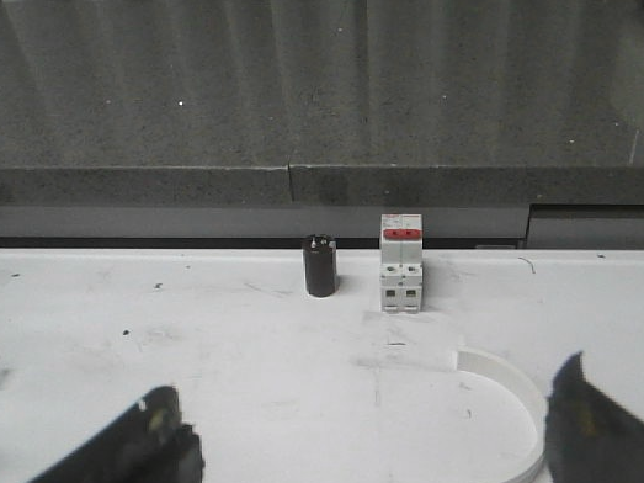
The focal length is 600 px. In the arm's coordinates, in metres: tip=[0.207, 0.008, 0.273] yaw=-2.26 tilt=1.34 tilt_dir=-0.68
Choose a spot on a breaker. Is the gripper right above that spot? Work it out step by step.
Breaker: at (399, 261)
Going straight down, the gripper lands: below the image
Error right in the image ≈ 0.022 m
Error up in the image ≈ 0.347 m
Image right, in the arm's axes = (cos(yaw), sin(yaw)) = (cos(-2.26), sin(-2.26)) = (-0.636, -0.772)
Image up, in the arm's axes = (-sin(yaw), cos(yaw)) = (0.772, -0.636)
Move = error right * image right + error up * image up = 0.022 * (-0.636, -0.772) + 0.347 * (0.772, -0.636) = (0.254, -0.238) m
Target = tip + move = (0.207, 0.008) + (0.254, -0.238) = (0.461, -0.230) m
Distance to move = sqrt(0.254^2 + (-0.238)^2) = 0.348 m
Lined up (within 0.02 m)? 0.348 >= 0.02, so no
